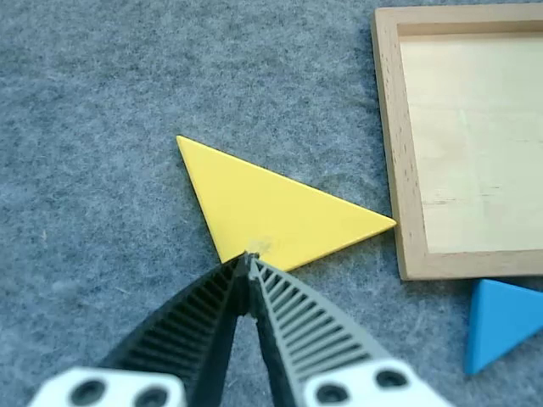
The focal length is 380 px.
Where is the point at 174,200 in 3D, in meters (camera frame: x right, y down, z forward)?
(-0.040, -0.002, 0.157)

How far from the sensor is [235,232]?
0.472 feet

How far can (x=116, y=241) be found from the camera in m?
0.153

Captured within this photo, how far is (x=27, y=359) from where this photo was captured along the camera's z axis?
0.142 m

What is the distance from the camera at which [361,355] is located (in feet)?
0.258

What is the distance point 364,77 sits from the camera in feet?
0.562

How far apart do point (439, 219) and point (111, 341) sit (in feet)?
0.438

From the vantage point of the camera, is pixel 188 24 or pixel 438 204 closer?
pixel 438 204

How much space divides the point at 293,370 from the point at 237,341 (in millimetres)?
70

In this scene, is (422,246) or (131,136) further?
(131,136)

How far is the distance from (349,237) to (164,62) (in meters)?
0.115

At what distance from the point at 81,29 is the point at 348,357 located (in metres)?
0.187

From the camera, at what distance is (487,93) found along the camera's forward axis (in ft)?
0.547

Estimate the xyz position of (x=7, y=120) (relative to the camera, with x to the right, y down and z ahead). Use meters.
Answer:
(-0.117, -0.037, 0.170)

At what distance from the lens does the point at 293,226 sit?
0.144 m

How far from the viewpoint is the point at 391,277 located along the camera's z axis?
0.147 m

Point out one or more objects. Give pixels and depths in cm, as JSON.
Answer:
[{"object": "yellow triangle", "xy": [271, 208], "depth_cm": 14.6}]
